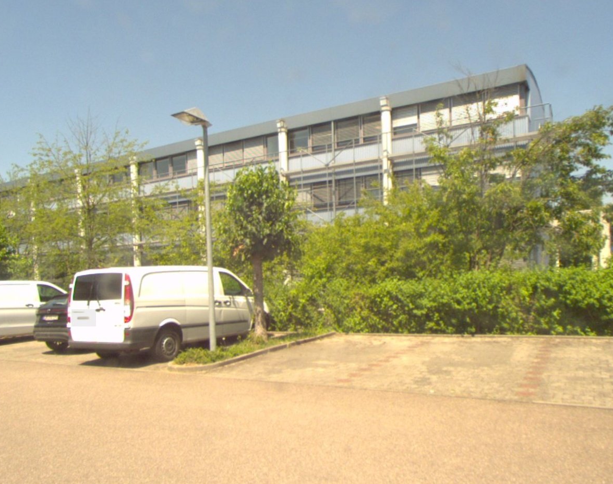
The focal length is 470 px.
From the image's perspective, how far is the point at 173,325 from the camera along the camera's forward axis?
30.2ft

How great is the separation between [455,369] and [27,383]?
763 cm

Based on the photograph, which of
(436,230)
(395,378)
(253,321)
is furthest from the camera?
(436,230)

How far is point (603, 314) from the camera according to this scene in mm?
9054

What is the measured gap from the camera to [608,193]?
40.8 feet

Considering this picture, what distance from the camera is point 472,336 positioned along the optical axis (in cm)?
1035

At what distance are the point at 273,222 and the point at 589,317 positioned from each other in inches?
262

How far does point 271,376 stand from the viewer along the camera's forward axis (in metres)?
7.79

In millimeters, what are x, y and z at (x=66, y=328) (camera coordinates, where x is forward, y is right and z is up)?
(9084, -4651, -1695)

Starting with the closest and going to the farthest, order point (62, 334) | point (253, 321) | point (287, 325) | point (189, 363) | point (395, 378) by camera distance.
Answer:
point (395, 378), point (189, 363), point (62, 334), point (253, 321), point (287, 325)

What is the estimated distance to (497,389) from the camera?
6.32m

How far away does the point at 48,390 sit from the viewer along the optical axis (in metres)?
7.75

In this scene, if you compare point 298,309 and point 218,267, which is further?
point 218,267

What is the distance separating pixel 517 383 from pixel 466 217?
6.86 m

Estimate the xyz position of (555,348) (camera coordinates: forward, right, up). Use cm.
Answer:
(925, 495, -213)

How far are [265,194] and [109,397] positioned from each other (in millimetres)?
4880

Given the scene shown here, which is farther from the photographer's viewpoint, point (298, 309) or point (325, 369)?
point (298, 309)

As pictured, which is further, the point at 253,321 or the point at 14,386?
the point at 253,321

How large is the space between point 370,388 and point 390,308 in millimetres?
4871

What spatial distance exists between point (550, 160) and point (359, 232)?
5.48 meters

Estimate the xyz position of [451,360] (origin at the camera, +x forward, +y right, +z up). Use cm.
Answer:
(866, 270, -221)

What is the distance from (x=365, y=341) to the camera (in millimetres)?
11444

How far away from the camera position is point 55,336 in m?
10.6
